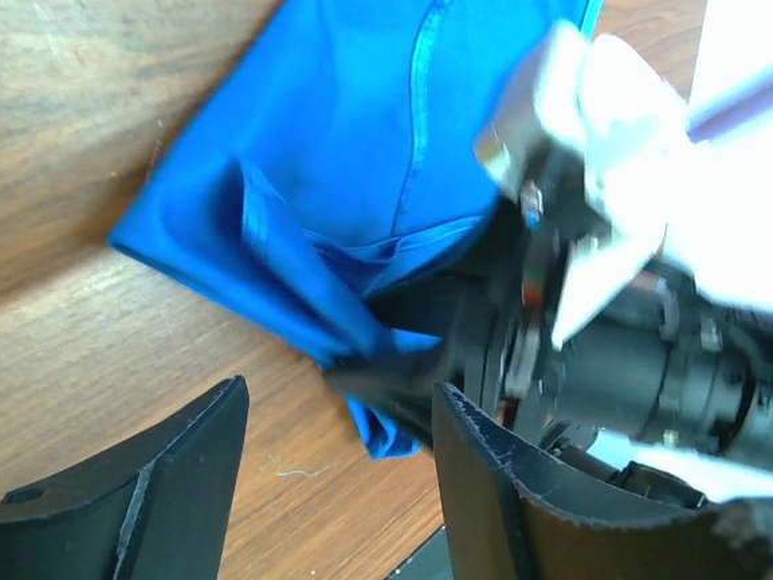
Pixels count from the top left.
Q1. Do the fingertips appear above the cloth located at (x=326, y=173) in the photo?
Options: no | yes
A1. no

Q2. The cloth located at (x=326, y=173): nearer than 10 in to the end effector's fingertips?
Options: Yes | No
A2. Yes

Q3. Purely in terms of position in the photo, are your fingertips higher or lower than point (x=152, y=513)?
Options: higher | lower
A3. higher

